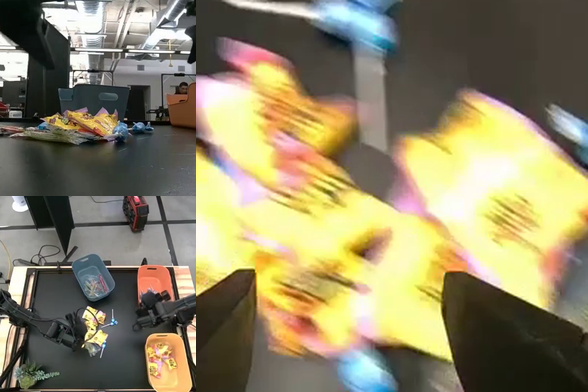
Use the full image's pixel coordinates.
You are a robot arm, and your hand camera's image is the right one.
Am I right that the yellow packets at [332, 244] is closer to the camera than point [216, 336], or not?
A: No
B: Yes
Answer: A: No
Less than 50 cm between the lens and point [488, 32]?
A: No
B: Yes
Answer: B: Yes
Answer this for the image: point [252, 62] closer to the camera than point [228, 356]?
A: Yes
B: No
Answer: B: No
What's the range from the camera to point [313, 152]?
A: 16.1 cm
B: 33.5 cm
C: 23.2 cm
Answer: C: 23.2 cm
